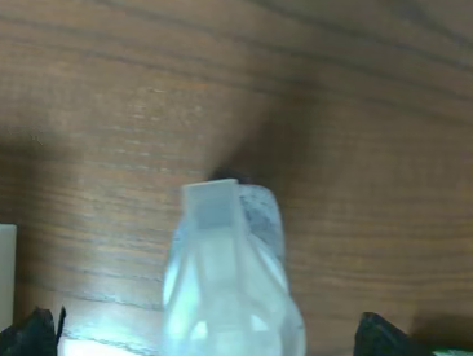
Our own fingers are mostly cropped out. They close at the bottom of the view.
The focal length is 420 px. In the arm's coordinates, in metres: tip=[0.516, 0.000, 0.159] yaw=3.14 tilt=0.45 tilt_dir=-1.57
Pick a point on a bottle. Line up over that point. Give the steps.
Bottle: at (235, 329)
Spot straight below the gripper: (203, 345)
Error right in the image: about 0.007 m
Error up in the image: about 0.005 m
Image right, in the arm's axes = (cos(yaw), sin(yaw)) = (cos(3.14), sin(3.14)) = (-1.000, 0.002)
Image up, in the arm's axes = (-sin(yaw), cos(yaw)) = (-0.002, -1.000)
Move = error right * image right + error up * image up = 0.007 * (-1.000, 0.002) + 0.005 * (-0.002, -1.000) = (-0.007, -0.005) m
Target = tip + move = (0.516, 0.000) + (-0.007, -0.005) = (0.509, -0.005) m
Length of the move = sqrt((-0.007)^2 + (-0.005)^2) = 0.009 m
Already lined up (within 0.02 m)? 0.009 < 0.02, so yes
